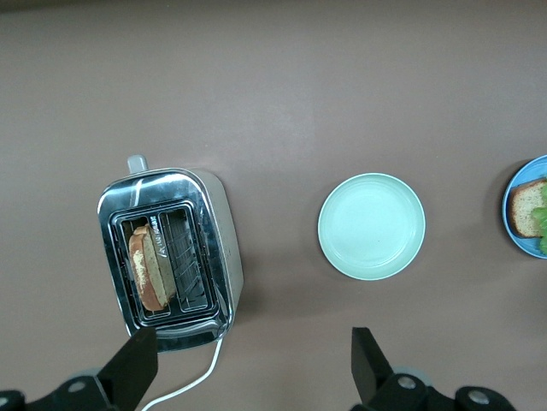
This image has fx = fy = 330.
**How far does the toaster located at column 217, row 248 sit to either side of the jaws, in cm?**
6.9 cm to the left

**If we only count the gripper's forward direction, how far is the toaster from the fingertips, in cm?**
Roughly 27.9 cm

